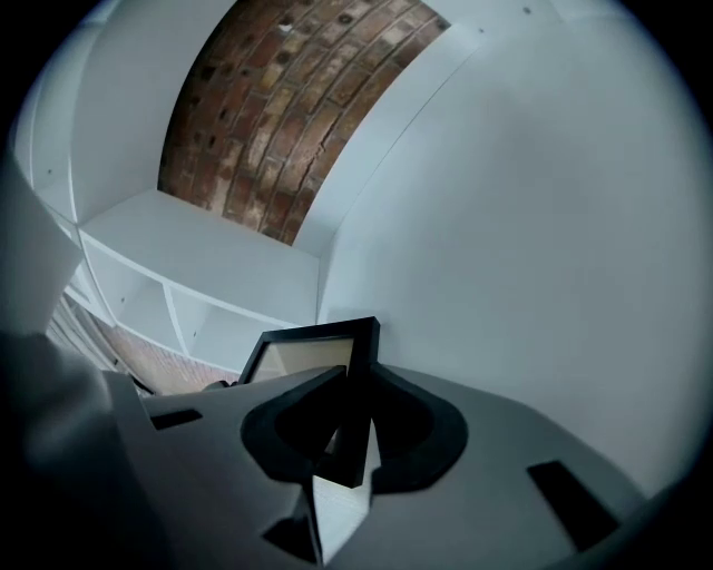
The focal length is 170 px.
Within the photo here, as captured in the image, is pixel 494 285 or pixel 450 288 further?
pixel 450 288

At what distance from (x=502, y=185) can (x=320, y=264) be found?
37.3 cm

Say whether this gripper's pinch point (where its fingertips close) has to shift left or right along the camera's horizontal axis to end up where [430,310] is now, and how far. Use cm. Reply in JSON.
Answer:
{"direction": "right", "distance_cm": 5.7}

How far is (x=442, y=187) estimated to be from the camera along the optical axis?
140 millimetres

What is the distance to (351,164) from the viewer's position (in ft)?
1.028

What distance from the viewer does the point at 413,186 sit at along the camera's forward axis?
182 millimetres

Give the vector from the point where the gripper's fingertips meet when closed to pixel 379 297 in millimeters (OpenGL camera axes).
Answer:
(27, 37, -59)

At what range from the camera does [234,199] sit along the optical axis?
37.9 cm

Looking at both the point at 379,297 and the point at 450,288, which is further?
the point at 379,297

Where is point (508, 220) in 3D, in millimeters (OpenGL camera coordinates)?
(92, 38, -81)

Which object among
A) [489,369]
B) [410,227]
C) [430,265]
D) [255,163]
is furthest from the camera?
[255,163]

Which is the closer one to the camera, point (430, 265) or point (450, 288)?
point (450, 288)

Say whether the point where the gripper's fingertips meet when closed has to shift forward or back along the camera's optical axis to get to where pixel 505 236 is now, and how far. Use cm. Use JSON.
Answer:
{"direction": "back", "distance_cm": 2.5}

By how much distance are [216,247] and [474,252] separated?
38.4 centimetres

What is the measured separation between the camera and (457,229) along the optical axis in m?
0.114

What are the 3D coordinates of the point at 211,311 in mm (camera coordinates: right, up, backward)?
(-434, -86, -396)

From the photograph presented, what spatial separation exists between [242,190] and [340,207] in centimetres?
28.4

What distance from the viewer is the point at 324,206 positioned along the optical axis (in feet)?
1.196

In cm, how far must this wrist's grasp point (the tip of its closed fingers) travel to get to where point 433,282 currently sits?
8.2

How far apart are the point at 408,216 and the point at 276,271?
0.873 ft

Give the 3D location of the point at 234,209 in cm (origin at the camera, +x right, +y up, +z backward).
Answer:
(-35.7, 20.6, -39.6)

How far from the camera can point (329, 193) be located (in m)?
0.347

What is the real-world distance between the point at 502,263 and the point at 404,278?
7.9 cm

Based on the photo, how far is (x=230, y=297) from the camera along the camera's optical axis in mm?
216

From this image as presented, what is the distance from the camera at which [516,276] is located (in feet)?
0.231

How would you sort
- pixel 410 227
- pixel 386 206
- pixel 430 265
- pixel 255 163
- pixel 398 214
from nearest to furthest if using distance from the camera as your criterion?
pixel 430 265 → pixel 410 227 → pixel 398 214 → pixel 386 206 → pixel 255 163

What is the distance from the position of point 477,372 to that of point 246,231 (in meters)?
0.461
